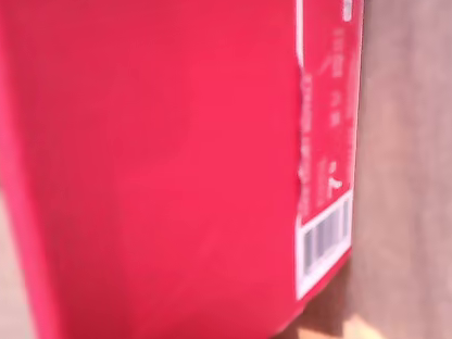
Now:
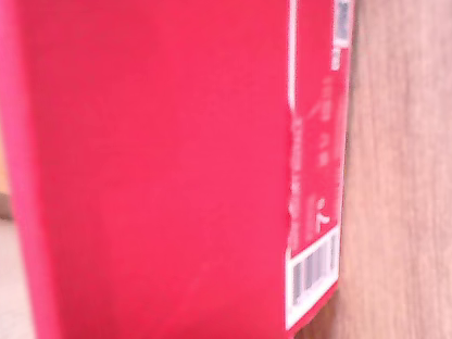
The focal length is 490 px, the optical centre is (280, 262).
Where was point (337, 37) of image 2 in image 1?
out of view
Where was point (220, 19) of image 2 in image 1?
out of view
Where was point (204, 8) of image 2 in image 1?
out of view
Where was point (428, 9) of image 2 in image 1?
out of view
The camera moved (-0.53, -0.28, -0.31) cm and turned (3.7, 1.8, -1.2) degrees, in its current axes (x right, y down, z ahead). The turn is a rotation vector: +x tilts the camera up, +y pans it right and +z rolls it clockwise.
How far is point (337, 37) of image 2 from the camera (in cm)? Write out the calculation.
In image 1: out of view, so can't triangulate
Depth by eye ≈ 13.4 cm
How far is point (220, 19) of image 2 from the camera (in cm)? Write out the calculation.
In image 1: out of view, so can't triangulate
Depth by eye ≈ 8.6 cm
